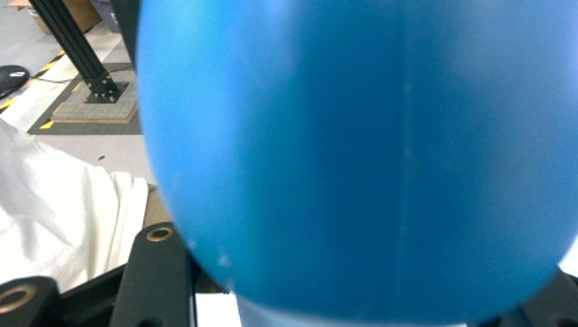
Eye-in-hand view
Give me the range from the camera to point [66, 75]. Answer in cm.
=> 154.2 centimetres
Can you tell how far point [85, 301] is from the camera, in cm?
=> 7.5 centimetres
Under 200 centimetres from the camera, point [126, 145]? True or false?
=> true
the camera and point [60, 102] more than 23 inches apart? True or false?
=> true
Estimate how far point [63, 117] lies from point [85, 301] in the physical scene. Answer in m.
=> 1.606 metres
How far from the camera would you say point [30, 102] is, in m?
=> 1.431 metres
